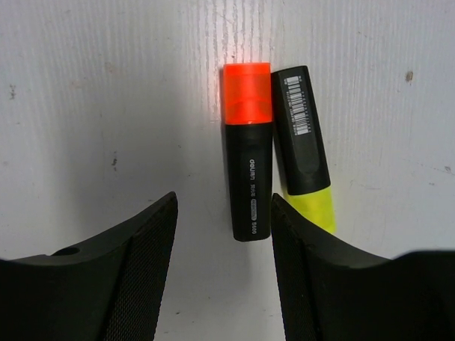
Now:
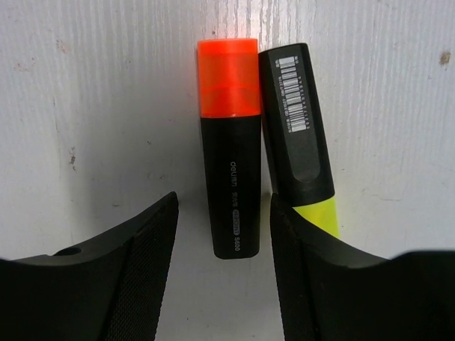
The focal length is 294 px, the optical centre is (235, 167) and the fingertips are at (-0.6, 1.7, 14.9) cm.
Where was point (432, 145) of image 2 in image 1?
[403, 143]
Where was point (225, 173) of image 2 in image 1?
[245, 169]
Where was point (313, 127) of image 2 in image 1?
[313, 131]
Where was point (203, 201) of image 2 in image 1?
[225, 193]
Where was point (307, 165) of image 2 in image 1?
[309, 161]
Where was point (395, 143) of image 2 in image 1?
[375, 142]
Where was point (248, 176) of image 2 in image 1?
[263, 171]
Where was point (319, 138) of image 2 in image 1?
[318, 140]
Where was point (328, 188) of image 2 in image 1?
[326, 179]
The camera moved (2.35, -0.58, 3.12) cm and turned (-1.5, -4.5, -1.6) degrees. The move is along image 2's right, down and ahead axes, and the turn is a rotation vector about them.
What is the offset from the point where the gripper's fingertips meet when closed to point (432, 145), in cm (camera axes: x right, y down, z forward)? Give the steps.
Same point in image 1: (403, 143)
Lens distortion: small
Corrected for the turn = (403, 143) rotated by (1.5, 4.5, 1.6) degrees = (436, 139)
Disparity in y = 139 − 145 = -6 px, too small to triangulate
Depth by eye ≈ 15.3 cm
Right of the camera ≈ 10.4 cm
Down from the camera ≈ -1.2 cm
From the fingertips = (right, down, depth) − fingertips = (10.4, -1.2, 15.3) − (-0.6, 1.7, 14.9) = (11.0, -2.9, 0.4) cm
Would the fingertips close on that exact spot? no
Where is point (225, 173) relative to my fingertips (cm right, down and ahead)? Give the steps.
Same point in image 1: (245, 169)
Lens distortion: small
Corrected for the turn = (245, 169) rotated by (1.5, 4.5, 1.6) degrees = (268, 162)
Disparity in x = 268 − 225 = 43 px
Pixels from centre = 268 − 235 = 33 px
Depth = (focal length × move right − pixels from centre × move ahead) / disparity = (294 × 2.35 − 33 × 3.12) / 43 = (690.9 − 102.96) / 43 = 587.94 / 43 = 13.7 cm
Right of the camera = (x − centre x) × depth / focal length = (225 − 235) × 13.7 / 294 = -0.5 cm
Down from the camera = (y − centre y) × depth / focal length = (173 − 167) × 13.7 / 294 = 0.3 cm
From the fingertips = (right, down, depth) − fingertips = (-0.5, 0.3, 13.7) − (-0.6, 1.7, 14.9) = (0.1, -1.4, -1.2) cm
Would the fingertips close on that exact spot? no
